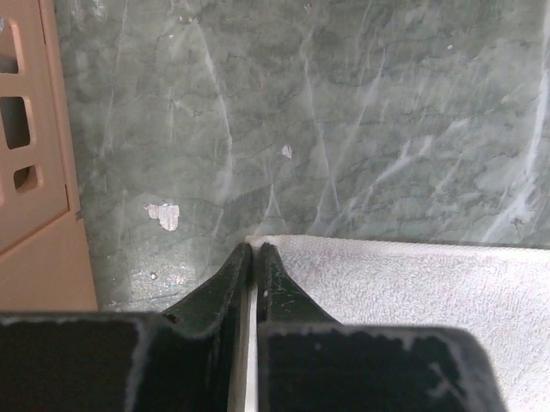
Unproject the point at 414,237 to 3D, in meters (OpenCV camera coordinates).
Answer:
(0.059, 0.013, 0.156)

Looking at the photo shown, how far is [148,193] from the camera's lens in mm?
143

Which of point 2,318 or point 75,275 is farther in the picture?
point 75,275

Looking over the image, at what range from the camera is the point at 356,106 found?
13.9 centimetres

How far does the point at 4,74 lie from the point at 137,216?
6.4cm

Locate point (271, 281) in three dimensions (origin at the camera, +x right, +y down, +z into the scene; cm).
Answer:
(-0.1, 2.0, 10.1)

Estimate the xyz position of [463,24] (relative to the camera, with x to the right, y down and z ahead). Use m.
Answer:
(0.068, -0.065, 0.133)

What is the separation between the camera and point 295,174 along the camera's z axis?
0.475ft

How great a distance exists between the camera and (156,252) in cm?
15.0

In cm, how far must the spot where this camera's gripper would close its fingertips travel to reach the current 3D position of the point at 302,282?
2.5

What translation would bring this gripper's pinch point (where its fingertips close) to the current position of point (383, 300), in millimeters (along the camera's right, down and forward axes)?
(55, 23, 14)

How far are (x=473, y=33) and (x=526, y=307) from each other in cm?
12.3

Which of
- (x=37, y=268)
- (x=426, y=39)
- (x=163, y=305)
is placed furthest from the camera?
(x=163, y=305)

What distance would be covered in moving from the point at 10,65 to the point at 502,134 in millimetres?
171

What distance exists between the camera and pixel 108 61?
12.8 centimetres

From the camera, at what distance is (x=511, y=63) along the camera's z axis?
138mm

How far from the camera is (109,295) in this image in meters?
0.154

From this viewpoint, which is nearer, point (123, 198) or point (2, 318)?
point (2, 318)

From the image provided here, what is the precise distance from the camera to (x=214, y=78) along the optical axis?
132mm

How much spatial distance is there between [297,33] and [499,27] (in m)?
0.074

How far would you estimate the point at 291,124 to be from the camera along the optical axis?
0.139 m

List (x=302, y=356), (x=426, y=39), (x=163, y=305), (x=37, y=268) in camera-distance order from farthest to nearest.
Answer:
(x=163, y=305) → (x=426, y=39) → (x=37, y=268) → (x=302, y=356)

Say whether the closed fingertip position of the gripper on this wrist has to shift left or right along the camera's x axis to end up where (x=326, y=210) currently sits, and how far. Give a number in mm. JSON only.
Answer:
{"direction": "right", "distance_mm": 28}

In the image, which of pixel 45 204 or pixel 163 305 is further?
pixel 163 305

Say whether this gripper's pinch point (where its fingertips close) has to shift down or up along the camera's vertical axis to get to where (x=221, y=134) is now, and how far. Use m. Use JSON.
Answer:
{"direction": "up", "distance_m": 0.045}

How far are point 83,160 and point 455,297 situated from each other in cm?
16.5

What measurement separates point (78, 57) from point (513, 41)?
15.6 centimetres
